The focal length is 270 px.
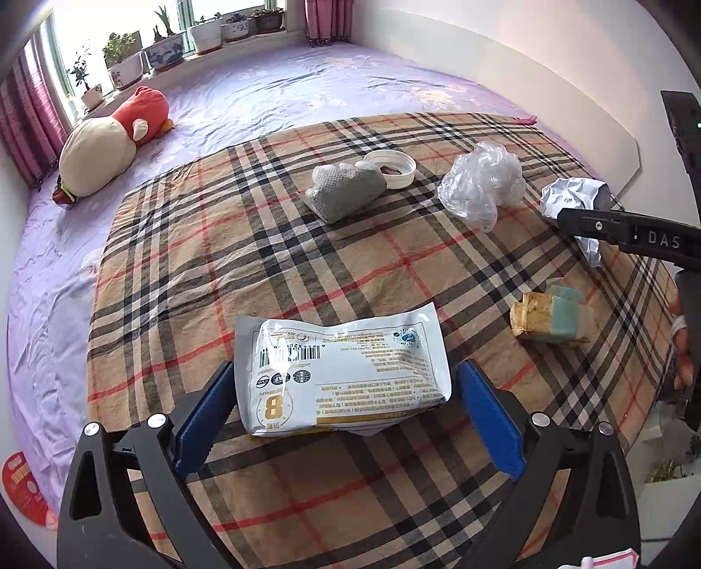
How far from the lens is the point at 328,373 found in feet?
0.327

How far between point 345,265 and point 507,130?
1.032 ft

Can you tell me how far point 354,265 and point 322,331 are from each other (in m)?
0.044

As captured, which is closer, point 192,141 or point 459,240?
point 459,240

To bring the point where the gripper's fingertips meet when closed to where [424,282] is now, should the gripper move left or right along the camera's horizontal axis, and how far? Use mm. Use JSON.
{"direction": "right", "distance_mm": 40}

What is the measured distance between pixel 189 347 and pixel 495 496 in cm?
16.5

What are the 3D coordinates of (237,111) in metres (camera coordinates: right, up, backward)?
(-0.393, 0.620, -0.739)

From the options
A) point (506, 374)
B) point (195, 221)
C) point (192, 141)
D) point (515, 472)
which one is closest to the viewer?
point (515, 472)

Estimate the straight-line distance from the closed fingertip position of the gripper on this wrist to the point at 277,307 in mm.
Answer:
43

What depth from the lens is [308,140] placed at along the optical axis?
22.4cm

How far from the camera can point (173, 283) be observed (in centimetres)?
13.8

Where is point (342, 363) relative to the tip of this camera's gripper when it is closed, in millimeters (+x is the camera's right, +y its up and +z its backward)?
(-2, 6, 29)

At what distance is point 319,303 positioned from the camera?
0.133m

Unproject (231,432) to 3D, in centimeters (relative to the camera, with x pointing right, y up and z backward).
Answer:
(-5.2, -6.4, -9.8)

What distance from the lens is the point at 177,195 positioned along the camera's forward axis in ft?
0.607

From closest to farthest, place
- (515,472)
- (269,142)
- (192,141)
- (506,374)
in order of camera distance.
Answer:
1. (515,472)
2. (506,374)
3. (269,142)
4. (192,141)

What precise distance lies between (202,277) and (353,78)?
1203mm

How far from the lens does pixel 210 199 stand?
7.09 inches

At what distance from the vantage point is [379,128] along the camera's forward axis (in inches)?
9.39

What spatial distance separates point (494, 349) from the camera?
11.9 cm

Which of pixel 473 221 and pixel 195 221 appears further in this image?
pixel 195 221

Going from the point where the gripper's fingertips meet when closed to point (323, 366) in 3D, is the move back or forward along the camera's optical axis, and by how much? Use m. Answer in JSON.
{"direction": "back", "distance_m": 0.029}

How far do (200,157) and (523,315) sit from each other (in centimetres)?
29.5

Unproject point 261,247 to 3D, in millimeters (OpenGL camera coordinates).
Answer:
(-51, 24, -151)

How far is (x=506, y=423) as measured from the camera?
0.216 feet

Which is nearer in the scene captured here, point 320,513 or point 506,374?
point 320,513

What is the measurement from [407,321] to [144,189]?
0.268 metres
